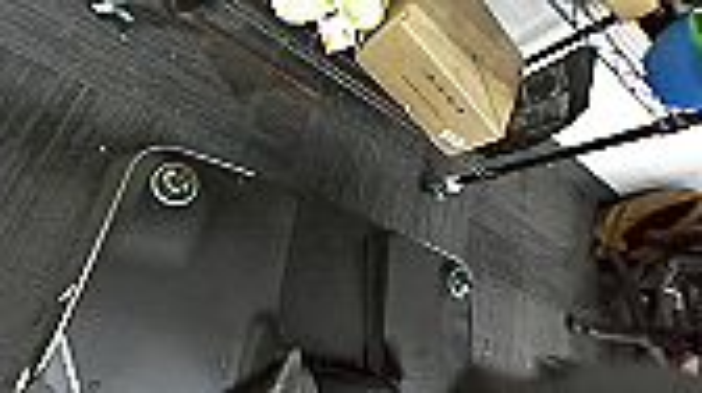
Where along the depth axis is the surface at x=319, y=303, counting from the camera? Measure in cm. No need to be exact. Roughly 58 centimetres.
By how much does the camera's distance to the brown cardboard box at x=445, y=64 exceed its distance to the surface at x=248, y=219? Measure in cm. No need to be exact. Roughly 18 centimetres.
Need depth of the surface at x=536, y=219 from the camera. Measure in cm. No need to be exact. Roughly 143 centimetres.
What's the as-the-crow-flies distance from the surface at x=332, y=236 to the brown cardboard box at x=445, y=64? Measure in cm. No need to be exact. Roughly 38 centimetres.
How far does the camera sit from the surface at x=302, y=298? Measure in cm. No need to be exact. Roughly 56 centimetres.
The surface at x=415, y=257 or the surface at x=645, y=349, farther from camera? The surface at x=645, y=349.
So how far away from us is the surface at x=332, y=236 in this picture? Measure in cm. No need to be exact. Roughly 64 centimetres.
